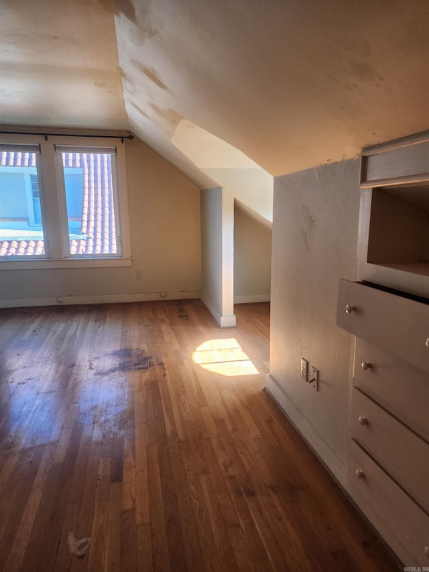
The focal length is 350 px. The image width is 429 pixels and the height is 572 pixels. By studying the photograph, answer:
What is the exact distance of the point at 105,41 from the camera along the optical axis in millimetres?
1875

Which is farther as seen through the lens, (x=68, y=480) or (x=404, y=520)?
(x=68, y=480)

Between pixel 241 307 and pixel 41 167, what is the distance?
9.67 ft

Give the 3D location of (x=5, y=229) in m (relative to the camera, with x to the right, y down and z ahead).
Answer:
(-2.56, -0.70, 4.26)

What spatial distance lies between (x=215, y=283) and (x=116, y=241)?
1530mm

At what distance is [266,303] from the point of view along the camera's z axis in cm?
456

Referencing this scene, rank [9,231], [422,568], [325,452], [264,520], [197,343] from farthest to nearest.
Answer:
1. [9,231]
2. [197,343]
3. [325,452]
4. [264,520]
5. [422,568]

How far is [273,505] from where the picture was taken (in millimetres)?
1463

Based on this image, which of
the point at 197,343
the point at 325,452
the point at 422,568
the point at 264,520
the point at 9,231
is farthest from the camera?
the point at 9,231

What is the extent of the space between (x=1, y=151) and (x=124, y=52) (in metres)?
2.90

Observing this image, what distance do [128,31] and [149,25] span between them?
0.27 metres

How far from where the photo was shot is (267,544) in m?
1.29

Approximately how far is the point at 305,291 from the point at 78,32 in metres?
1.77

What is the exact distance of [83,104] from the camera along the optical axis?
3.12 m

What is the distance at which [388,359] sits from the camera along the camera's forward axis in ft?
3.96

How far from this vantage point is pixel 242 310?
168 inches

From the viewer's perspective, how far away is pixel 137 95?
2.54m

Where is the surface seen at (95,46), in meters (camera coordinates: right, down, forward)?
(-0.66, -1.34, 1.95)

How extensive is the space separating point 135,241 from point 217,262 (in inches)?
53.5

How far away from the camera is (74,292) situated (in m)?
4.52

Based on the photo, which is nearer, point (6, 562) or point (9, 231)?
point (6, 562)

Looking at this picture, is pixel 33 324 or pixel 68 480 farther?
pixel 33 324

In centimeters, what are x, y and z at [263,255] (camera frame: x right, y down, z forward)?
(62, -39, 445)
